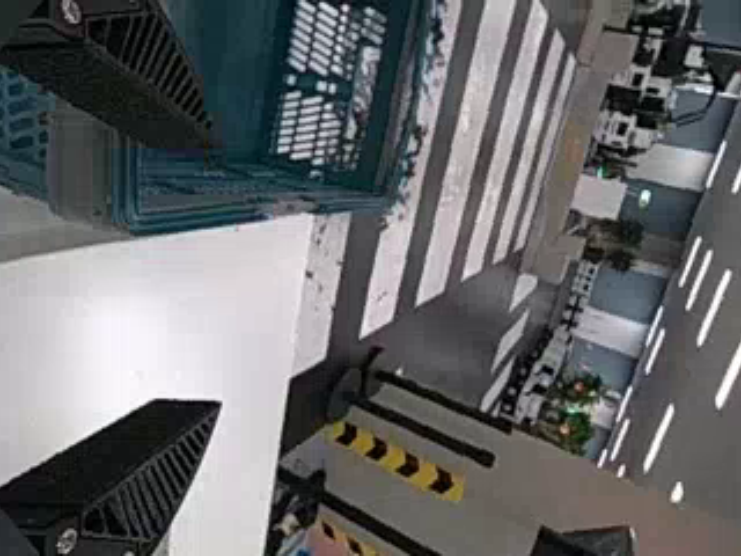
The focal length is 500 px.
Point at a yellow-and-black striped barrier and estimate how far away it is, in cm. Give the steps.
Position in the image: (424, 473)
Edge pixels: (329, 429), (462, 492)
Span in pixels = sqrt((462 - 329)^2 + (492 - 429)^2) = 147 px
Physical span ≈ 78.8 cm
Distance = focal length * physical span / span in pixels = 500 * 78.8 / 147 = 268.0 cm
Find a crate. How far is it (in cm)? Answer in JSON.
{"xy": [313, 82], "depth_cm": 49.4}
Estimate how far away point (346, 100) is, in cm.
49.0
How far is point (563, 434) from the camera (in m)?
9.77
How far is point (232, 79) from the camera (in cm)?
47.1
